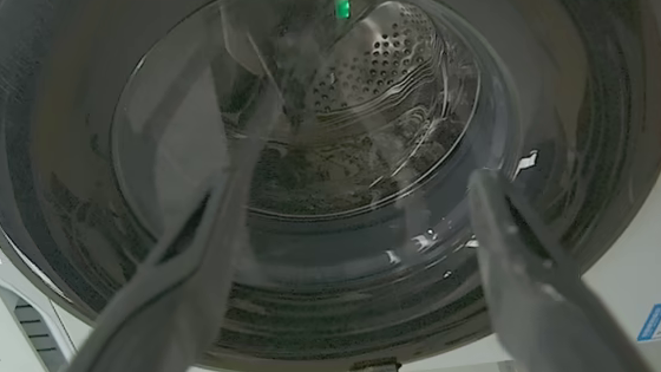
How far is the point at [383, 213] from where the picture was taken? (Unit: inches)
Estimated at 21.4 inches.

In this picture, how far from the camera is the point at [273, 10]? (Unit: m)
I'd estimate 0.402 metres.

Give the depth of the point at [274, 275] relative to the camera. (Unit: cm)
The camera is 56.0 centimetres from the point at [274, 275].

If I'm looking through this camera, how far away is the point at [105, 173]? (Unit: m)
It's about 0.426 metres away.

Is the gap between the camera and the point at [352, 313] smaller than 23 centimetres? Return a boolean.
False

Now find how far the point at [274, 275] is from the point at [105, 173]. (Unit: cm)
Straight line: 19.6 centimetres.

